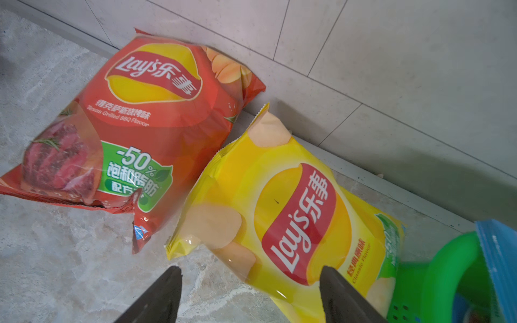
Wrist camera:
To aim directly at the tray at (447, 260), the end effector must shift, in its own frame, down.
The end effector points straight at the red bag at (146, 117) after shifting 8.3cm to the left and 5.9cm up.
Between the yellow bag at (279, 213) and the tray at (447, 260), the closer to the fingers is the yellow bag.
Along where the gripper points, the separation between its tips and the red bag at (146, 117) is 7.9cm.
